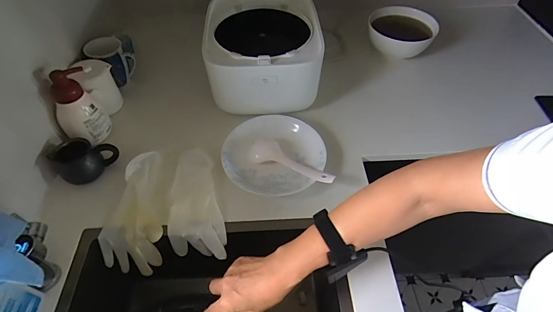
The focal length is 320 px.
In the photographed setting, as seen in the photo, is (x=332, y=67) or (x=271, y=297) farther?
(x=332, y=67)

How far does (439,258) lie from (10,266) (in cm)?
152.4

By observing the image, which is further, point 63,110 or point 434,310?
point 434,310

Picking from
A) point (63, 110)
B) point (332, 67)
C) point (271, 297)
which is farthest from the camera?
point (332, 67)

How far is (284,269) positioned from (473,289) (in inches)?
57.34

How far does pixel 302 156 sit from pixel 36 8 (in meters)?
0.597

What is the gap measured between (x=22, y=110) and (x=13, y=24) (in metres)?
0.179

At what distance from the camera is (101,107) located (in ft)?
2.206

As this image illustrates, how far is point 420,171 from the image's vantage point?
38.5 cm

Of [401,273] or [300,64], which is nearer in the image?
[300,64]

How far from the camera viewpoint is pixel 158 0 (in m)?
0.933

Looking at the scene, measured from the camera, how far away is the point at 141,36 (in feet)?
3.558

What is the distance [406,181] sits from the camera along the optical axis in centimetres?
38.4

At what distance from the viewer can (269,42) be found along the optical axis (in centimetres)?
78.9

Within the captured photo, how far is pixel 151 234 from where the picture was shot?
0.558m

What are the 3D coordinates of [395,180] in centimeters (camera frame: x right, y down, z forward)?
(14.8, 3.0, 39.4)

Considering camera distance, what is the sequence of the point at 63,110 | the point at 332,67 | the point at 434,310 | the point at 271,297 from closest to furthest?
the point at 271,297 < the point at 63,110 < the point at 332,67 < the point at 434,310

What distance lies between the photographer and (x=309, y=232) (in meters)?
0.429

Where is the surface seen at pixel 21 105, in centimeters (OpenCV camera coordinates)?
(-47.1, -9.3, 58.6)

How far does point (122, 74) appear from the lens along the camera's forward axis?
2.524 feet

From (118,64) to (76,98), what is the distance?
7.11 inches

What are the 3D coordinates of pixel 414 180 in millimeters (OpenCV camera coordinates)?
(164, 30, 378)

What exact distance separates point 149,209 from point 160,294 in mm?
213
